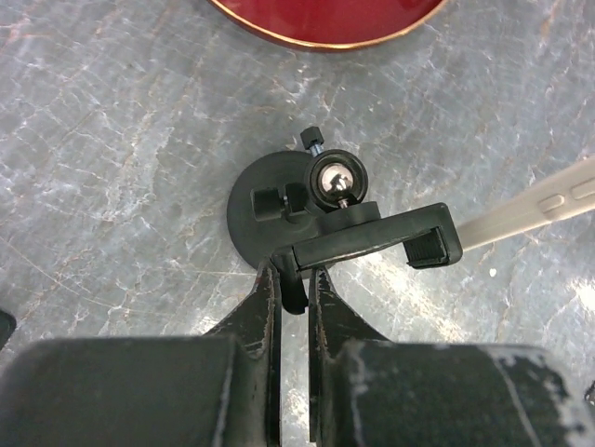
(1) Can you tell how far the clamp bracket at [376, 238] is from the camera? Answer in inches.
Solution: 5.3
(2) left or right to line up w/ the clamp bracket at [376, 238]?
Solution: right
